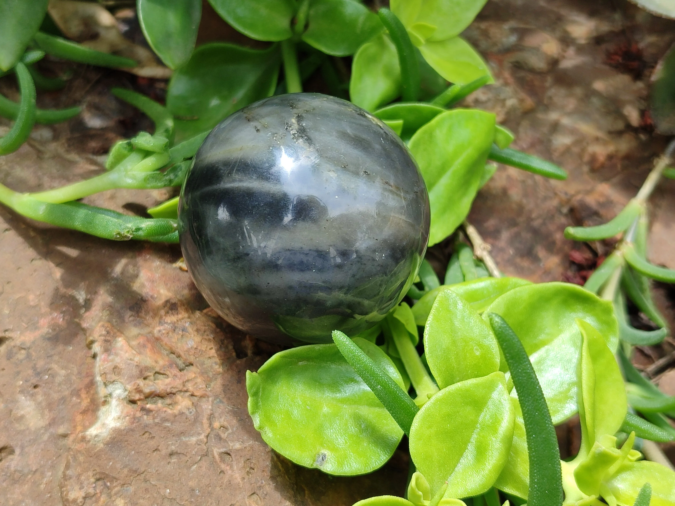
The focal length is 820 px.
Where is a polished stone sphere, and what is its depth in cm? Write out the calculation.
Location: (304, 219)
Edge pixels: (194, 279), (411, 158)
Apparent size = √((411 − 194)² + (279 − 158)²) = 248 px
Physical size ≈ 5.3 cm
Distance from the camera = focal length × physical size ÷ apparent size = 820 × 5.3 ÷ 248 = 17.5 cm
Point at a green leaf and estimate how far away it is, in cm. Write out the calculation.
Location: (323, 409)
Edge pixels: (248, 372), (395, 447)
Apparent size = √((395 − 248)² + (447 − 372)²) = 165 px
Physical size ≈ 3.8 cm
Distance from the camera = focal length × physical size ÷ apparent size = 820 × 3.8 ÷ 165 = 18.9 cm
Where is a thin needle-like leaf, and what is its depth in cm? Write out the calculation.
Location: (379, 382)
Edge pixels: (333, 331), (411, 424)
Apparent size = √((411 − 333)² + (424 − 331)²) = 121 px
Physical size ≈ 2.6 cm
Distance from the camera = focal length × physical size ÷ apparent size = 820 × 2.6 ÷ 121 = 17.6 cm
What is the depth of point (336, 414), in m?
0.187
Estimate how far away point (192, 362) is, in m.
0.196
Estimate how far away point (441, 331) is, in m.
0.186
